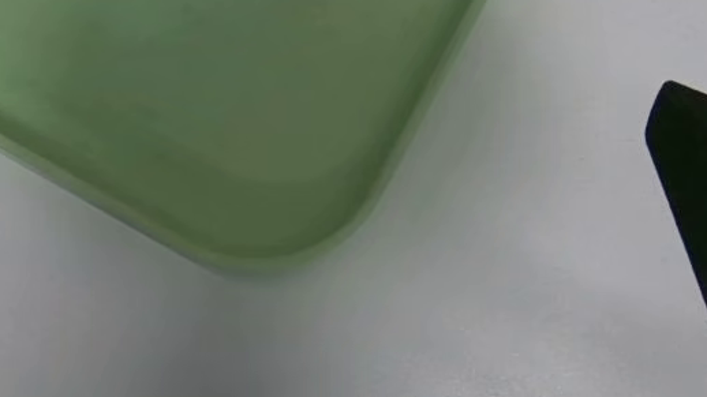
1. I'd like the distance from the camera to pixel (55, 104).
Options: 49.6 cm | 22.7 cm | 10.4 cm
22.7 cm
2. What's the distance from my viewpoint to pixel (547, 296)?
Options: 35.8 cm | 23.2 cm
23.2 cm
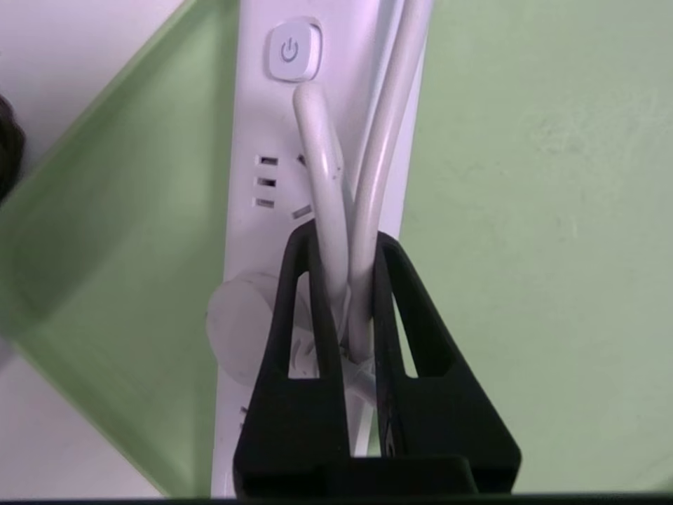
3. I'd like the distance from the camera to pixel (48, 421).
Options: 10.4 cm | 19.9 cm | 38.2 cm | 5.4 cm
19.9 cm
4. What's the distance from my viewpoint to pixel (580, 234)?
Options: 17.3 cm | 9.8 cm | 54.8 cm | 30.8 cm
17.3 cm
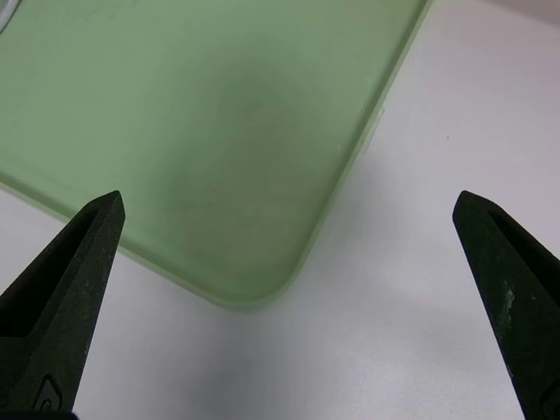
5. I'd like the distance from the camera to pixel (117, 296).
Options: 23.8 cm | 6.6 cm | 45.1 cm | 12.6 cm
23.8 cm
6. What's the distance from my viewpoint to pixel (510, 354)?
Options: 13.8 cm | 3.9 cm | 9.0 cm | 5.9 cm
9.0 cm
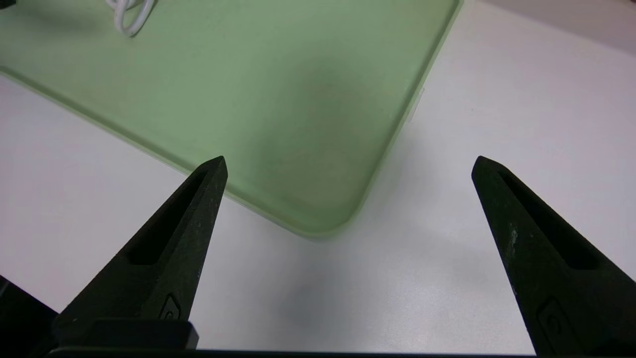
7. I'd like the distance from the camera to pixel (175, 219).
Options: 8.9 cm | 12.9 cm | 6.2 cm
8.9 cm
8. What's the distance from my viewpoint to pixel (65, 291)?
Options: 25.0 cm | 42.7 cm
25.0 cm
